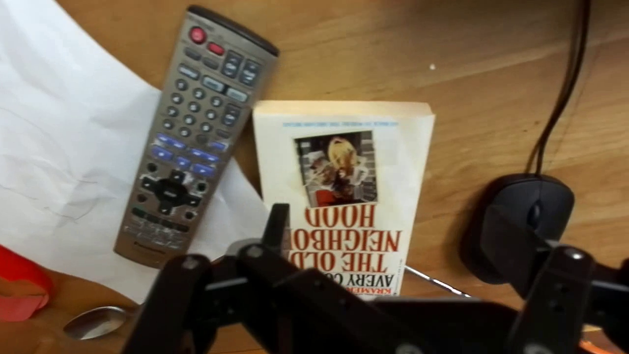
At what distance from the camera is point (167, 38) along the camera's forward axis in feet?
0.659

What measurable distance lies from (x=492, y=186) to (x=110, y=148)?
26.2 centimetres

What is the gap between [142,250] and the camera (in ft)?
0.886

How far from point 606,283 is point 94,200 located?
303 mm

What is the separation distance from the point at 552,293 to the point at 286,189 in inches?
6.77

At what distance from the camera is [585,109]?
0.717ft

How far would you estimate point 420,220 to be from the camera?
281 mm

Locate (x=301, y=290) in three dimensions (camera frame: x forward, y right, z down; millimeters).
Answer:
(90, -4, 28)

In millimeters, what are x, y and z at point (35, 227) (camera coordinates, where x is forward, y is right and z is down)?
(286, -223, 39)

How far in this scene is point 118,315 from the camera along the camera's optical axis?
1.219ft

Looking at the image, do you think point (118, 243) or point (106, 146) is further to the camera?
point (118, 243)

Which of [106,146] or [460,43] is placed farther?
[106,146]

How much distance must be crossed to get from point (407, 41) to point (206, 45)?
0.108m

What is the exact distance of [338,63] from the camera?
20.7 cm

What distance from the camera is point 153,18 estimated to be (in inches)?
7.67

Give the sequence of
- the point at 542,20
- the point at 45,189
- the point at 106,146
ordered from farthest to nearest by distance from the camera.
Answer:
the point at 45,189 → the point at 106,146 → the point at 542,20

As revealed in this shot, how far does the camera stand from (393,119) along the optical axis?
20.9cm

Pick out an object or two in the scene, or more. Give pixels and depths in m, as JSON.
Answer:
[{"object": "paper sheet", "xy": [58, 162], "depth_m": 0.246}, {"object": "white book", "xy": [338, 191], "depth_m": 0.241}, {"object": "grey remote", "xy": [194, 134], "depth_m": 0.217}]
